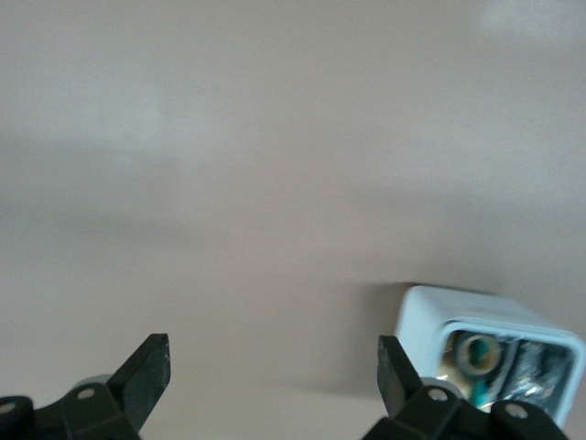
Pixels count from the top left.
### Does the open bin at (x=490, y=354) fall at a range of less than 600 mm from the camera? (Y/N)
Y

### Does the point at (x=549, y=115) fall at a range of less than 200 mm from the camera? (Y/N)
N

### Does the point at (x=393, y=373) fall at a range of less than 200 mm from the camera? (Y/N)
Y

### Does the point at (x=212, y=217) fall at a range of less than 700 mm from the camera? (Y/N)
Y

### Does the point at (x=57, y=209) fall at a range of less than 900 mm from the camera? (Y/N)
Y

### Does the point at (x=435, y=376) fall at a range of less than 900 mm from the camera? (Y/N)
Y

